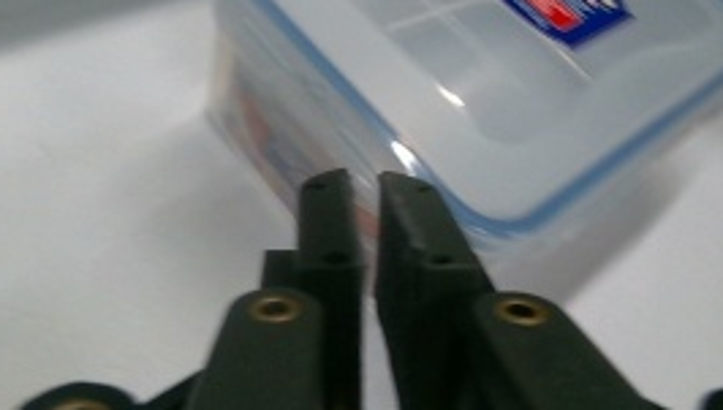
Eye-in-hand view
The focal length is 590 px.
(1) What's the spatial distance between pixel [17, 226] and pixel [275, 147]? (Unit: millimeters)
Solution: 81
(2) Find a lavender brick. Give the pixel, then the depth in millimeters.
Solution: Not in this picture
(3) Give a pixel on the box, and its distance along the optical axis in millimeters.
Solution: [482, 61], 180 millimeters
